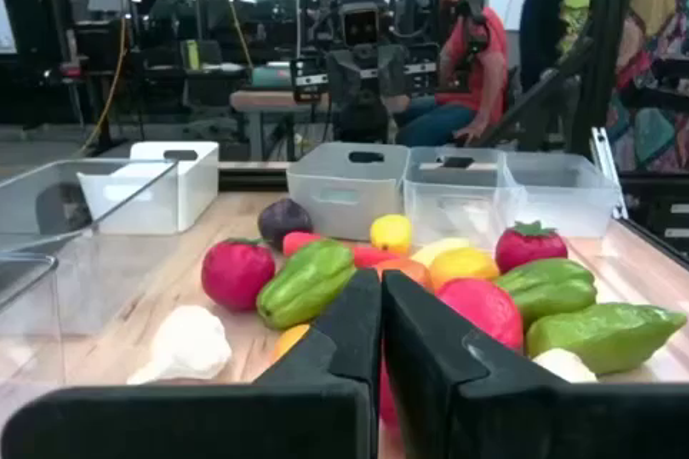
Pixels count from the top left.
- Which side of the orange fruit at (463, 263) needs a block so the red fruit at (238, 266) can't slide sideways into it, left or right, from the camera's view?
- left
- Which direction word would mislead someone about where the red fruit at (238, 266) is relative to the orange fruit at (463, 263), left or right?
- right
